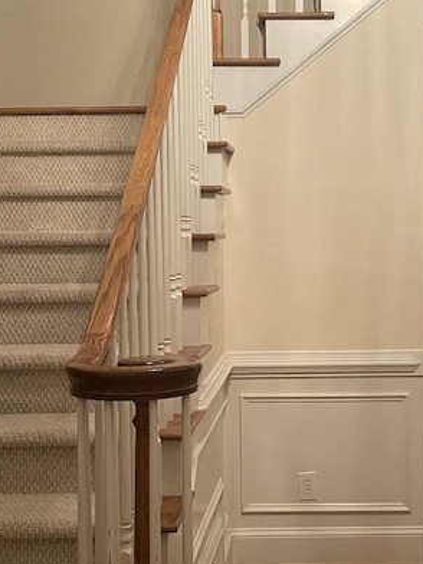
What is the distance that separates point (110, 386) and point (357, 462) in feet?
8.15

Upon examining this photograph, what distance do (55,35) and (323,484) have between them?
8.76ft

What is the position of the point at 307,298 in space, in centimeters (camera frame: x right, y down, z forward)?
(41, 7, 398)

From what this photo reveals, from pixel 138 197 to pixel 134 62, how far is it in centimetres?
284

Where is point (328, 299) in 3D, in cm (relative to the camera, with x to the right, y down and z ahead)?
(50, 8, 397)

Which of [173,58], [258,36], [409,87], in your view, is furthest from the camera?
[258,36]

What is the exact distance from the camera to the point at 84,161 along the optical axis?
378 cm

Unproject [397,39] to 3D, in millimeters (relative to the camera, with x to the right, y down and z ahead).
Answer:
(778, -1015, 3839)

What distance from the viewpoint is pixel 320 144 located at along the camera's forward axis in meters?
3.93

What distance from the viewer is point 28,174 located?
378 centimetres

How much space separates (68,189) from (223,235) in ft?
2.34

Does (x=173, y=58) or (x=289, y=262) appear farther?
(x=289, y=262)

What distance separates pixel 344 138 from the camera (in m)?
3.90

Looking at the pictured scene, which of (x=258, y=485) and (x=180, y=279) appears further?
(x=258, y=485)

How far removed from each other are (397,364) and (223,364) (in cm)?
74

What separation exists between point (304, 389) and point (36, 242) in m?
1.35

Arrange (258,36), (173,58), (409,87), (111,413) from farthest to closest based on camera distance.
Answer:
(258,36)
(409,87)
(173,58)
(111,413)

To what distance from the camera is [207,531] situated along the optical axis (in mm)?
3306

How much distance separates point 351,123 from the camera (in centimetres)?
389

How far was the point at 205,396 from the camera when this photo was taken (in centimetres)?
322

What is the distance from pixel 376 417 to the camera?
13.0 feet

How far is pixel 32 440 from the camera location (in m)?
2.55

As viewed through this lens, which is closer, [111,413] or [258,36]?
[111,413]
